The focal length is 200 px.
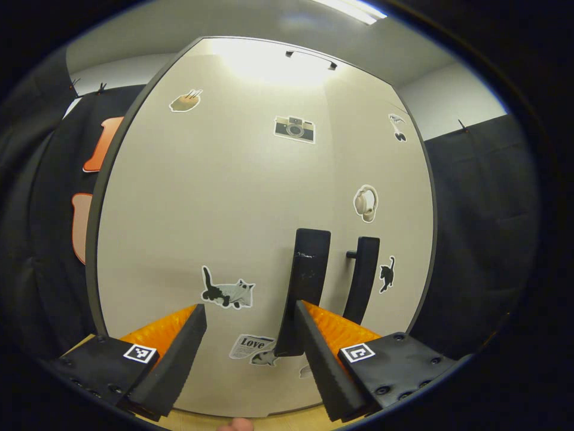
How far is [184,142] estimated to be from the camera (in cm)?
17.5

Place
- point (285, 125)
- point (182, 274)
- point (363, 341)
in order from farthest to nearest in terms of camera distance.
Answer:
point (285, 125), point (182, 274), point (363, 341)

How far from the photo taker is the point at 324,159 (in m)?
0.221

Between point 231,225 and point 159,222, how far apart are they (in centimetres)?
7.2

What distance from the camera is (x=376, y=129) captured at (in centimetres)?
26.7

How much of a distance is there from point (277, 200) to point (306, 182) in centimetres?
4.2

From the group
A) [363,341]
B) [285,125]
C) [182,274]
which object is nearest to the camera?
[363,341]

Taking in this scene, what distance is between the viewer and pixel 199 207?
0.170 m

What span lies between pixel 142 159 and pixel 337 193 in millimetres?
227

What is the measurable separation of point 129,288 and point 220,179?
164 millimetres

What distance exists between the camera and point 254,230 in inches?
7.20

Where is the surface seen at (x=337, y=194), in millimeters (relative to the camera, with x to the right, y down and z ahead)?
(60, -28, 217)

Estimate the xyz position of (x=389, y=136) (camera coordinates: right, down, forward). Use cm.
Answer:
(18.7, -15.2, 27.5)

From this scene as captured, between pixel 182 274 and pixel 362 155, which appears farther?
pixel 362 155

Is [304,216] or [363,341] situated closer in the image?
[363,341]

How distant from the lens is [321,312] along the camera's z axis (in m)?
0.126

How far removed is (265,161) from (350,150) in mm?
122

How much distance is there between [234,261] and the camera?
172 millimetres

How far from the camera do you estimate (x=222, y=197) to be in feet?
0.586

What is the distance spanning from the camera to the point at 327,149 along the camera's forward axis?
0.739 feet

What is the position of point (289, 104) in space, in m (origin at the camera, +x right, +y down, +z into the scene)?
(0.012, -0.174, 0.226)
